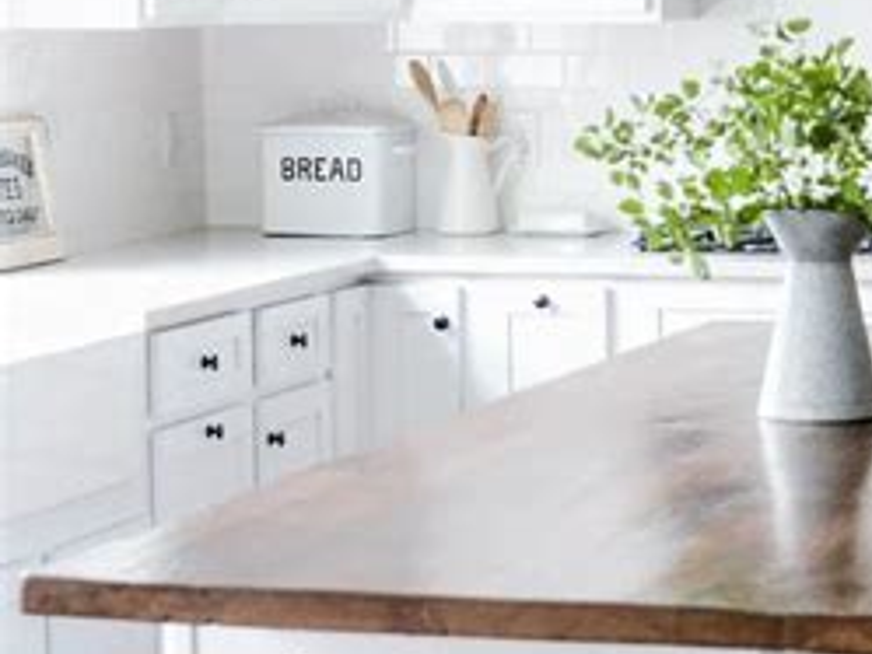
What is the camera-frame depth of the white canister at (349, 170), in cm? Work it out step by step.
Edges: (260, 177), (417, 177)
Physical span across the line of sight ≈ 33.2 cm
Apparent span = 417 - 260 = 157 px
Focal length ≈ 3350 px
Depth = focal length * physical span / apparent span = 3350 * 33.2 / 157 = 708.4 cm
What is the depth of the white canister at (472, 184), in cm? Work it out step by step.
Edges: (466, 134), (466, 238)
Physical span across the line of sight ≈ 22.3 cm
Apparent span = 238 - 134 = 104 px
Depth = focal length * physical span / apparent span = 3350 * 22.3 / 104 = 718.3 cm
